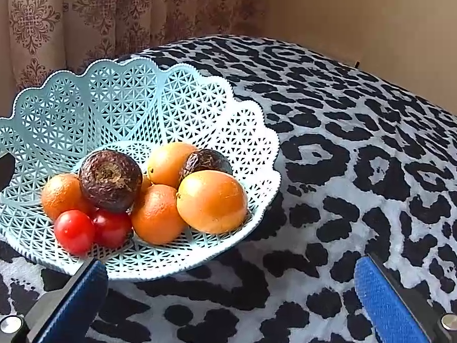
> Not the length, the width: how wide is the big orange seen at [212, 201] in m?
0.042 metres
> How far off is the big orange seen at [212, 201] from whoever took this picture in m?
0.173 metres
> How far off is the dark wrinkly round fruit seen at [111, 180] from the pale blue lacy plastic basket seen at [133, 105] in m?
0.123 metres
